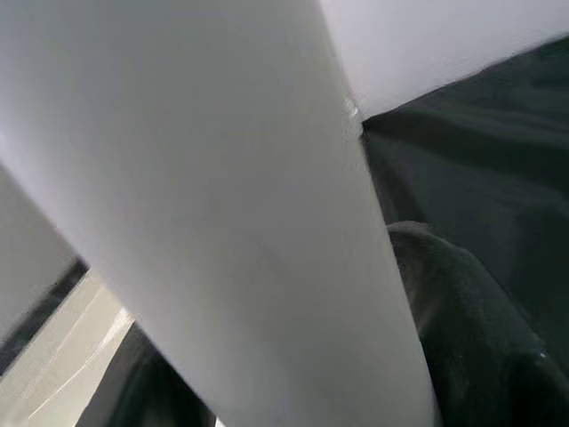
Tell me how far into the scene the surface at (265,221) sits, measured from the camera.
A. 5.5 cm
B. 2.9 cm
A. 5.5 cm

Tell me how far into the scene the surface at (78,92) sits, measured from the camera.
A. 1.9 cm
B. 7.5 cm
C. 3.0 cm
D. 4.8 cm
D. 4.8 cm

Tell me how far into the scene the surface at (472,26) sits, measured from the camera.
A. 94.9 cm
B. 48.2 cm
B. 48.2 cm

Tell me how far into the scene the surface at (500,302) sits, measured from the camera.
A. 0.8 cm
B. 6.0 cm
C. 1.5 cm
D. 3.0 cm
B. 6.0 cm

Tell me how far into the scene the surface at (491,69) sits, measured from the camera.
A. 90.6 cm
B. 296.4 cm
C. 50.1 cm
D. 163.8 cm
C. 50.1 cm

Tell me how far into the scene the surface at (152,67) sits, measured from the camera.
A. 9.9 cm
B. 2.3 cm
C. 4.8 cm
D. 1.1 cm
C. 4.8 cm

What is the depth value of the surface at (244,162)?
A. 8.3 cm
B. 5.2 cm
B. 5.2 cm

